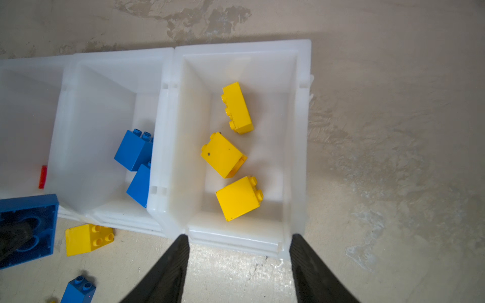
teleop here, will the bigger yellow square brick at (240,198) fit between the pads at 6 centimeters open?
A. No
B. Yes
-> B
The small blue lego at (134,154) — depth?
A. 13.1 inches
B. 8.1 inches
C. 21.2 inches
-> B
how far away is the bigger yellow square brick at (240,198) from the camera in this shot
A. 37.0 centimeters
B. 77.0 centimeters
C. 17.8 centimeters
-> C
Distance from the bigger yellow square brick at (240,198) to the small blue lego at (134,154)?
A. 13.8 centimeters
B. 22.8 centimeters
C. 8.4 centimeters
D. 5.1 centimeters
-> A
